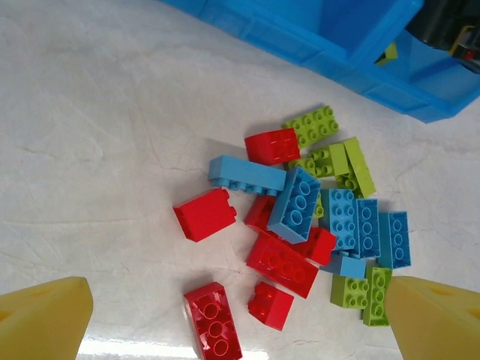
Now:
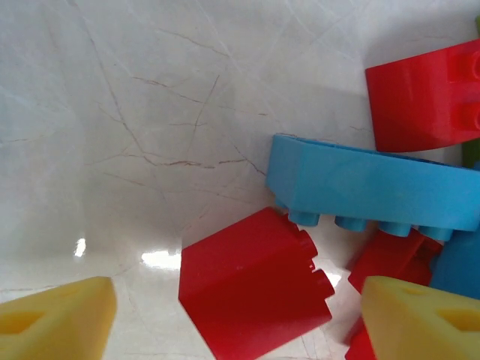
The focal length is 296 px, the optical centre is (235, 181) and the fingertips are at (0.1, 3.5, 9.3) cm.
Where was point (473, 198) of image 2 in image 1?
[280, 178]
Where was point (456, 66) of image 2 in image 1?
[273, 137]
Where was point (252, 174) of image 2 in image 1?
[202, 175]
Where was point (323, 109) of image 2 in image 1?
[229, 151]
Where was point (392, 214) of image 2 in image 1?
[254, 181]
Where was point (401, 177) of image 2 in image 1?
[257, 169]
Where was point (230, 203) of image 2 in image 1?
[193, 186]
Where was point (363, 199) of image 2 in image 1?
[244, 175]
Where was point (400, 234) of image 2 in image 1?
[258, 190]
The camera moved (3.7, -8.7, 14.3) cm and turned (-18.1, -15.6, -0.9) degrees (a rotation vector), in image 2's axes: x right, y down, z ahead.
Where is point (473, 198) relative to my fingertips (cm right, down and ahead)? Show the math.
Same point in image 1: (280, 178)
Lens distortion: small
Without the rotation = (280, 178) rotated by (18.1, 15.6, 0.9) degrees = (375, 77)
Disparity in y = 77 - 198 = -121 px
Pixels from centre = 77 - 181 = -104 px
Depth = (focal length * move down - pixels from centre * move ahead) / disparity = (296 * (-8.7) - (-104) * 14.3) / (-121) = (-2575.2 - (-1487.2)) / (-121) = -1088 / (-121) = 9.0 cm
Right of the camera ~ 7.4 cm
Down from the camera ~ 0.5 cm
From the fingertips = (right, down, depth) - fingertips = (7.4, 0.5, 9.0) - (0.1, 3.5, 9.3) = (7.3, -3.0, -0.3) cm
Between the fingers? no
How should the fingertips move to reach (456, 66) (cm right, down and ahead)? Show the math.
Same point in image 1: (273, 137)
Lens distortion: small
Without the rotation = (273, 137) rotated by (18.1, 15.6, 0.9) degrees = (372, 25)
Disparity in x = 372 - 456 = -84 px
Pixels from centre = 372 - 235 = 137 px
Depth = (focal length * move right - pixels from centre * move ahead) / disparity = (296 * 3.7 - 137 * 14.3) / (-84) = (1095.2 - 1959.1) / (-84) = -863.9 / (-84) = 10.3 cm
Right of the camera = (x - centre x) * depth / focal length = (456 - 235) * 10.3 / 296 = 7.7 cm
Down from the camera = (y - centre y) * depth / focal length = (66 - 181) * 10.3 / 296 = -4.0 cm
From the fingertips = (right, down, depth) - fingertips = (7.7, -4.0, 10.3) - (0.1, 3.5, 9.3) = (7.6, -7.5, 1.0) cm
Between the fingers? no
